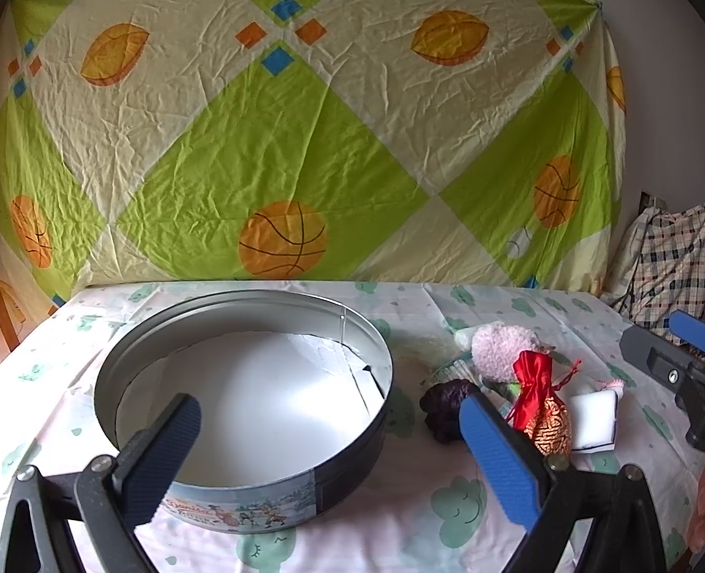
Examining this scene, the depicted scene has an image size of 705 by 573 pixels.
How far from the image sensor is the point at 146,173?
0.407m

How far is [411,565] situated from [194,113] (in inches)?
23.13

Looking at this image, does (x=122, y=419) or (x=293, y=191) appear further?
(x=293, y=191)

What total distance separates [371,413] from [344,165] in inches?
14.06

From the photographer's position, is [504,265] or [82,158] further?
[504,265]

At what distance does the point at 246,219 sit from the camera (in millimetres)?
475

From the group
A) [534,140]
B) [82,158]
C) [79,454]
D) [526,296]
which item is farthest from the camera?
[526,296]

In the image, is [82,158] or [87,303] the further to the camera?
[87,303]

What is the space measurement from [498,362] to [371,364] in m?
0.133

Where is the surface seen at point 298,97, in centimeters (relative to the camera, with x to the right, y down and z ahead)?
(-7.5, -28.5, 40.4)

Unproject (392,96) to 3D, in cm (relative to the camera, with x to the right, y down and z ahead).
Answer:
(6.7, -29.6, 42.2)

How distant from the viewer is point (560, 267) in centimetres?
61.0

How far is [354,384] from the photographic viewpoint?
31.3 cm

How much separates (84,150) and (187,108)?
0.215 metres

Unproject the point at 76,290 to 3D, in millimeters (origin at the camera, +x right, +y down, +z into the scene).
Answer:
(-587, -3, 477)

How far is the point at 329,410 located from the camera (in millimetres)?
281

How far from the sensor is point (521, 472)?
0.063 meters

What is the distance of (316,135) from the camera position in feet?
1.423

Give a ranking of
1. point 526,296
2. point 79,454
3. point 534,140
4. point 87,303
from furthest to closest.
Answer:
point 526,296, point 534,140, point 87,303, point 79,454

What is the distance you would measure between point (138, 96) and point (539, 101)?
27.53 inches

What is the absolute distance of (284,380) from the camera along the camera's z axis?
313mm

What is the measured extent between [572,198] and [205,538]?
2.611 ft

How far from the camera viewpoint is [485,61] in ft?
1.331
